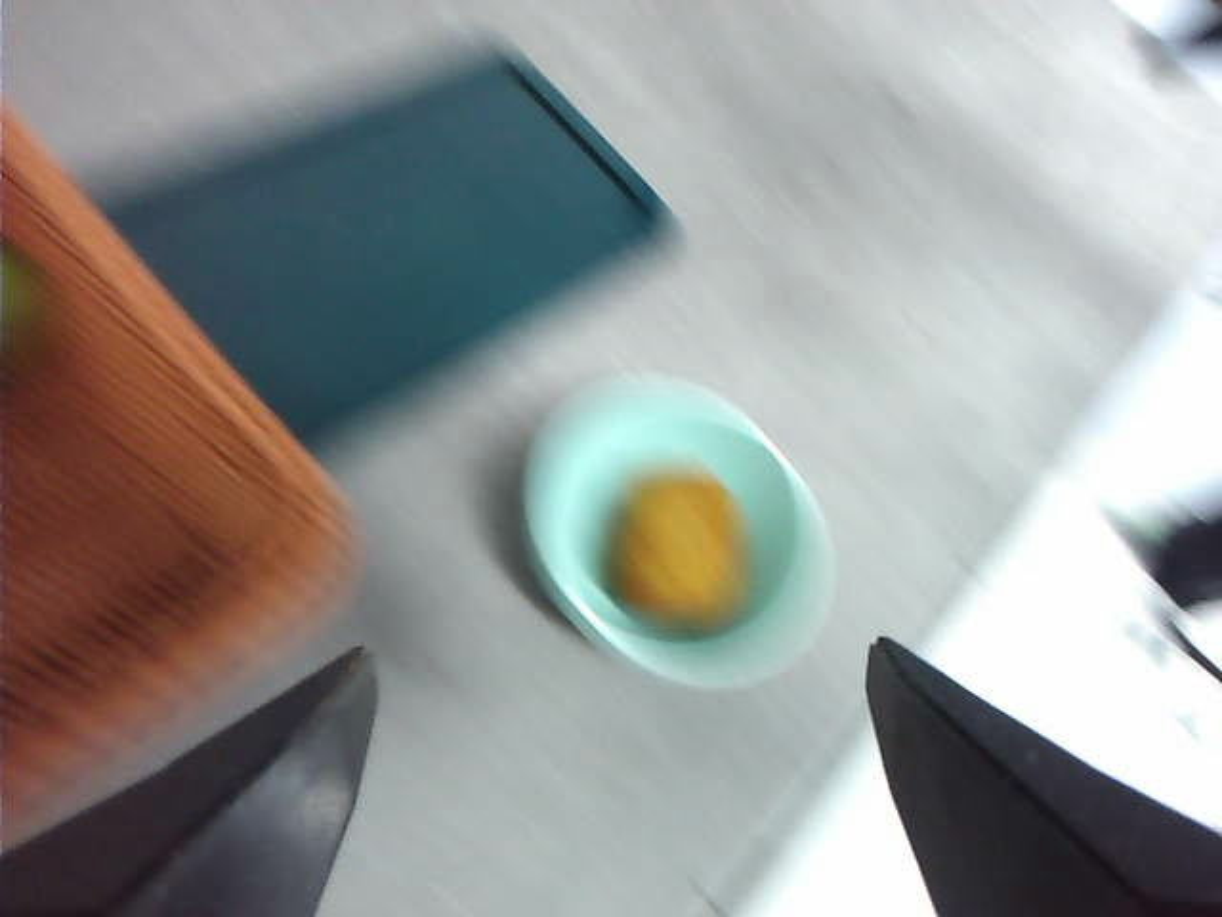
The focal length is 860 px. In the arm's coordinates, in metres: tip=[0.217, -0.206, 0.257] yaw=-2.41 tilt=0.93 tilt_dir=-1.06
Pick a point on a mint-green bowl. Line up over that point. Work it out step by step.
Mint-green bowl: pixel (625, 428)
Spot straight below the gripper: (448, 860)
Offset right in the image ≈ 0.061 m
Offset up in the image ≈ 0.183 m
Image right, in the arm's axes = (cos(yaw), sin(yaw)) = (cos(-2.41), sin(-2.41)) = (-0.744, -0.668)
Image up, in the arm's axes = (-sin(yaw), cos(yaw)) = (0.668, -0.744)
Move = offset right · image right + offset up · image up = 0.061 · (-0.744, -0.668) + 0.183 · (0.668, -0.744) = (0.077, -0.177) m
Goal = tip + move = (0.217, -0.206) + (0.077, -0.177) = (0.294, -0.383) m
Length of the move = √(0.077² + (-0.177)²) = 0.193 m
Already lined up (within 0.02 m)? 0.193 ≥ 0.02, so no
